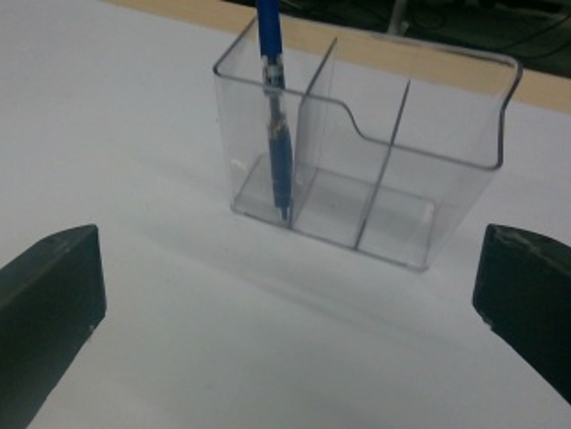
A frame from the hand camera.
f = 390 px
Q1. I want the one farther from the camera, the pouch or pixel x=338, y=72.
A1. I can't find the pouch in this picture.

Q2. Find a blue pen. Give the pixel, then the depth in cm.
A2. x=277, y=134, 18.6 centimetres

